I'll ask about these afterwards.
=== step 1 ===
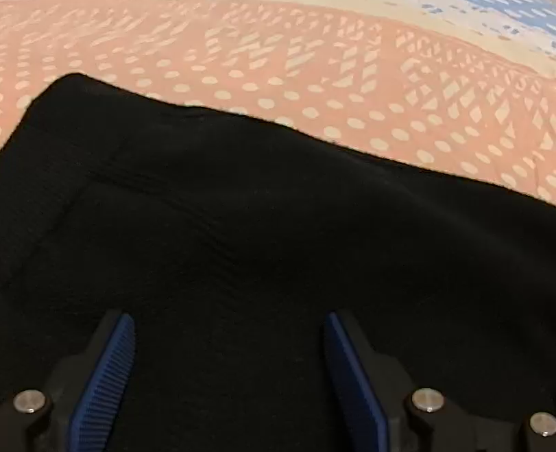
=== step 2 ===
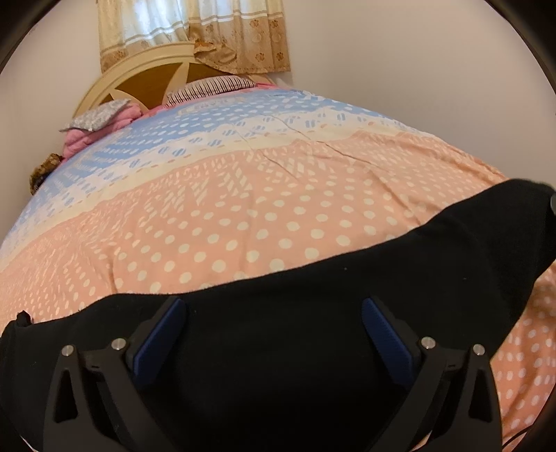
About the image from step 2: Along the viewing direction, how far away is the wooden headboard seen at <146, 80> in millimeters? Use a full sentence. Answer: From the lens, the wooden headboard seen at <146, 80> is about 963 millimetres away.
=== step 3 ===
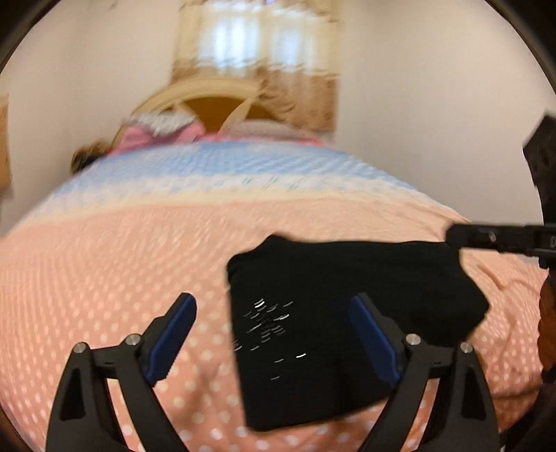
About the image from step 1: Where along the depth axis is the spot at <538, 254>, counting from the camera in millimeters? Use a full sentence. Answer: The distance between the camera and the spot at <538, 254> comes out to 143 millimetres.
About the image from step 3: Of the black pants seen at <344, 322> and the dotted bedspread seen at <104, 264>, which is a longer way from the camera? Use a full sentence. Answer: Of the black pants seen at <344, 322> and the dotted bedspread seen at <104, 264>, the camera is farther from the dotted bedspread.
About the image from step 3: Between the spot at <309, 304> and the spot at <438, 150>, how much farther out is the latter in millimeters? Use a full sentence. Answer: Compared with the spot at <309, 304>, the spot at <438, 150> is farther from the lens by 839 millimetres.
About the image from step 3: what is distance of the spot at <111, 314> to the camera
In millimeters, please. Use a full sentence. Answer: The spot at <111, 314> is at a depth of 175 millimetres.
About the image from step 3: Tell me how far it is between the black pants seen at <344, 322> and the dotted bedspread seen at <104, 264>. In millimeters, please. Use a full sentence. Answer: The black pants seen at <344, 322> and the dotted bedspread seen at <104, 264> are 317 millimetres apart.
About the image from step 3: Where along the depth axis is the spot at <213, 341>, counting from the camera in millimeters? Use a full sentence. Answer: The spot at <213, 341> lies at roughly 177 millimetres from the camera.
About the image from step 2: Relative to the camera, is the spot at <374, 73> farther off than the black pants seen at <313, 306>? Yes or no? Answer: Yes.
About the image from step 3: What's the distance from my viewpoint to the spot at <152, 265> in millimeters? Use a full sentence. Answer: The spot at <152, 265> has a depth from the camera of 253 millimetres.
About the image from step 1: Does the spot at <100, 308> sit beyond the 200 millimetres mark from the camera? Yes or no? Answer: No.
